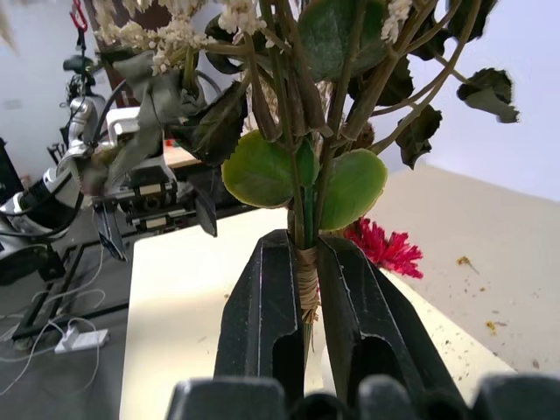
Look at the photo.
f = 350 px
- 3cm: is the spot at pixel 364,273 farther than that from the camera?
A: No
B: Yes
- B
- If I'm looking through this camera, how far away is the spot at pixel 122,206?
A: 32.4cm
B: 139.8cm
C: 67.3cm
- A
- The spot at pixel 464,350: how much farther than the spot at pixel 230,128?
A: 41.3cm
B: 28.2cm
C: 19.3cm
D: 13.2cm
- B
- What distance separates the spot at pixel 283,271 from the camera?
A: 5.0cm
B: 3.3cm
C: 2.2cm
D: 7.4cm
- D
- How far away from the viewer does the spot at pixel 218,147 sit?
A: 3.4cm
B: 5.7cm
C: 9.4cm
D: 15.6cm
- C
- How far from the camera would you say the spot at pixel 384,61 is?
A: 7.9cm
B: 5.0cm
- A
